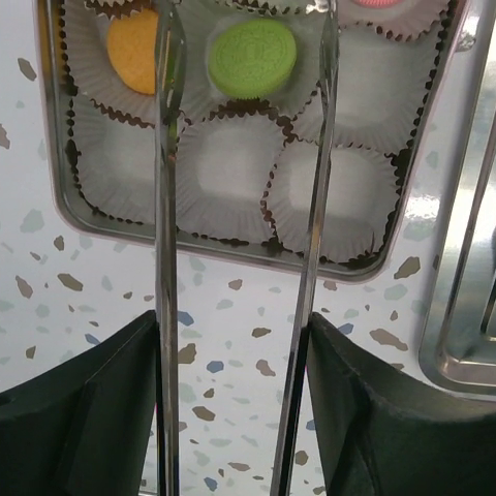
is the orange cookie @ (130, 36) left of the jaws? Yep
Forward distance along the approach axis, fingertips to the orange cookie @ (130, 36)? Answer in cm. 14.6 cm
